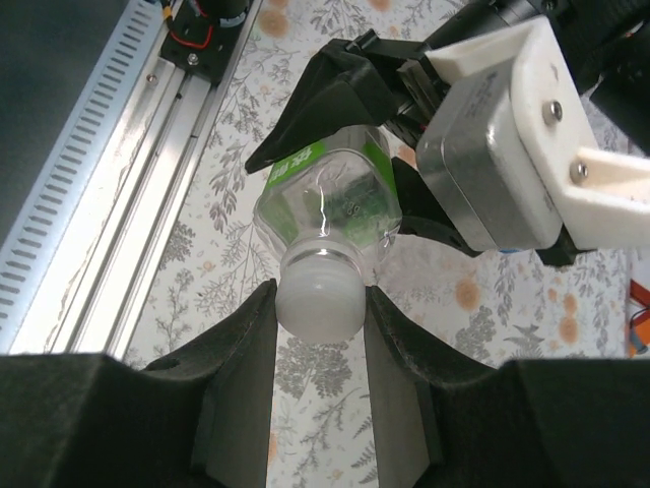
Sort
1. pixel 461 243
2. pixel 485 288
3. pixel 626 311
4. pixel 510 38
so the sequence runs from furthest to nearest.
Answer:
pixel 626 311 → pixel 485 288 → pixel 461 243 → pixel 510 38

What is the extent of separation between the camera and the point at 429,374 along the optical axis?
0.07m

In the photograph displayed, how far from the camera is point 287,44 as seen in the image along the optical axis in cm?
51.0

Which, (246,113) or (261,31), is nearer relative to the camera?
(246,113)

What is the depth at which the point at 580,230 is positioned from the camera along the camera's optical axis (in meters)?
0.11

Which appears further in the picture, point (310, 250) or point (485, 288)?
point (485, 288)

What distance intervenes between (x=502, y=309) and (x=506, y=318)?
14mm

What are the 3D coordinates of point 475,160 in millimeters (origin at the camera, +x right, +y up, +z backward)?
(36, 20, -95)

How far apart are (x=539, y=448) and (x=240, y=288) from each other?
1.344 feet

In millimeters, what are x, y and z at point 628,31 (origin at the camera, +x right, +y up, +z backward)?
(126, 88, -166)

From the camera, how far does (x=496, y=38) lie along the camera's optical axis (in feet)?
0.38

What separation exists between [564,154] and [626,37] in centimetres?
11.1

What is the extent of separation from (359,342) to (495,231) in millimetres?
375

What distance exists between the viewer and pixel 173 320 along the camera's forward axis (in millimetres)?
396

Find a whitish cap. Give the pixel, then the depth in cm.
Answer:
[320, 297], 13.5 cm

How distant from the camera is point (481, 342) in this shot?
0.53 m

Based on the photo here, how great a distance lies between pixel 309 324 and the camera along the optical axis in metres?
0.14

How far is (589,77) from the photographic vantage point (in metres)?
0.17
